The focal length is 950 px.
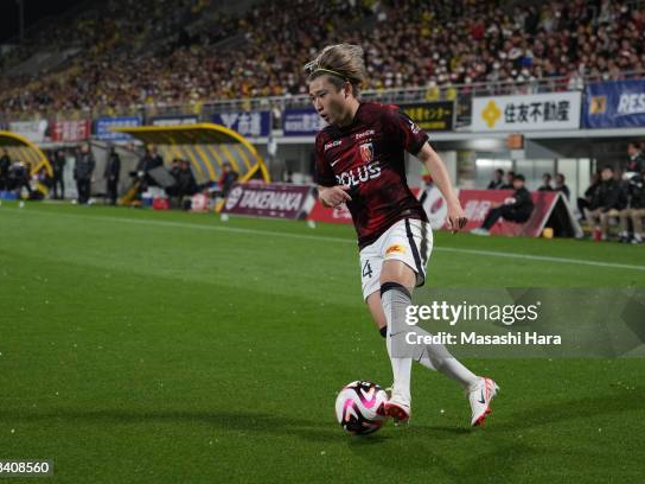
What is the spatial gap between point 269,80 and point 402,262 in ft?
122

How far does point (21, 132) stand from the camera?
50310mm

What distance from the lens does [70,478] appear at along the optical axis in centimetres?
451

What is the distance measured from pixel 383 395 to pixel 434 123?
2451 cm

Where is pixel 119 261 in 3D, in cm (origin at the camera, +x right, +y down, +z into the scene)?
(-330, 32, 1543)

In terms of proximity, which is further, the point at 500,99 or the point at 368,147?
the point at 500,99

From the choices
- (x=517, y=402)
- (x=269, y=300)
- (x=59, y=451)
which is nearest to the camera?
(x=59, y=451)

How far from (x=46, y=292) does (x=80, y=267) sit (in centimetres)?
283

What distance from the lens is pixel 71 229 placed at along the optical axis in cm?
2218

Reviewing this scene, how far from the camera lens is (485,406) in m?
5.42

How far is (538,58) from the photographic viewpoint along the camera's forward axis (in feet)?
97.7

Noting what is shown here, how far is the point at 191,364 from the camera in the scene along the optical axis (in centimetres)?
746

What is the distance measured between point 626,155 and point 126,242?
14.7 m

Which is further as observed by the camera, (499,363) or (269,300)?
(269,300)

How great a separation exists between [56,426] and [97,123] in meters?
39.8

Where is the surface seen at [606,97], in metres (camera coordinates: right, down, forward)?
(7.19, -3.65, 24.02)

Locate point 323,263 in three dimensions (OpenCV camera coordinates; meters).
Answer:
(0.01, 0.36, 15.38)

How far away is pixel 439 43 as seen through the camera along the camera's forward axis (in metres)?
35.3

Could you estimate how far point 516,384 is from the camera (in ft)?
22.5

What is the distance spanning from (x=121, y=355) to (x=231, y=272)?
6368mm

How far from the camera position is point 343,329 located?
9.31 metres

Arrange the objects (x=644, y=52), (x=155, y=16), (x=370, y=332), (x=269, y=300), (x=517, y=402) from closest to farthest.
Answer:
(x=517, y=402)
(x=370, y=332)
(x=269, y=300)
(x=644, y=52)
(x=155, y=16)

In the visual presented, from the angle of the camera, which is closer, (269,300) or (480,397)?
(480,397)
